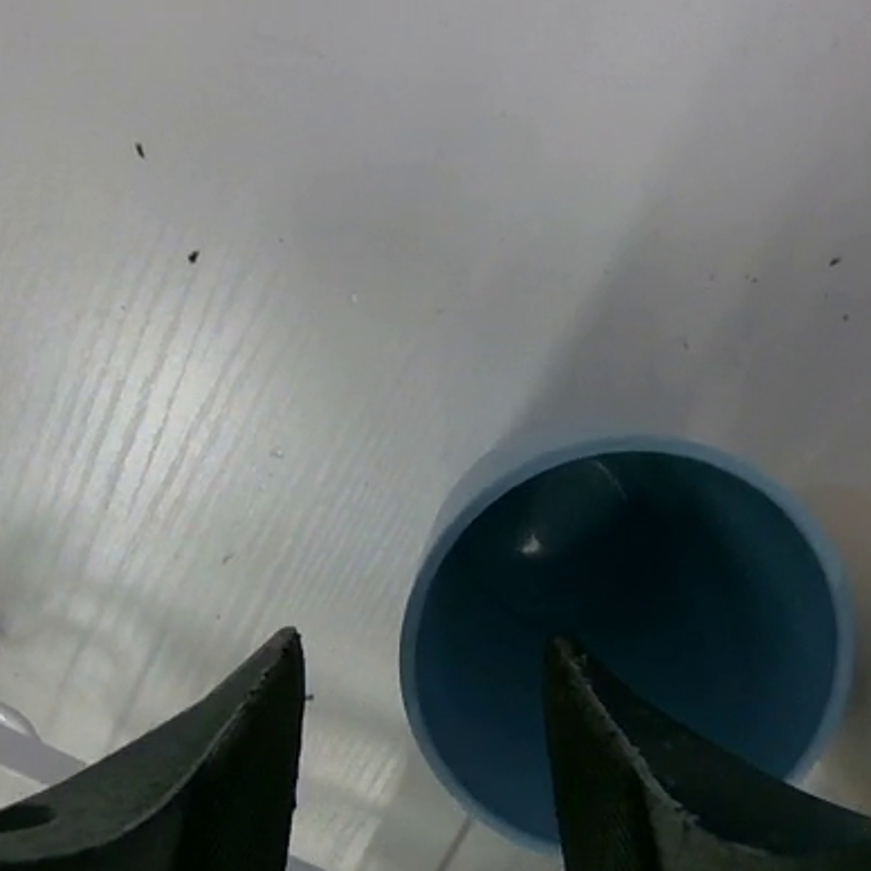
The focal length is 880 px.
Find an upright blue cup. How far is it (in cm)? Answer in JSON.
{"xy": [627, 636], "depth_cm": 23.7}
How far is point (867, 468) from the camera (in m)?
0.248
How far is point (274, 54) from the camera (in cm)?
22.4
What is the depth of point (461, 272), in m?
0.236
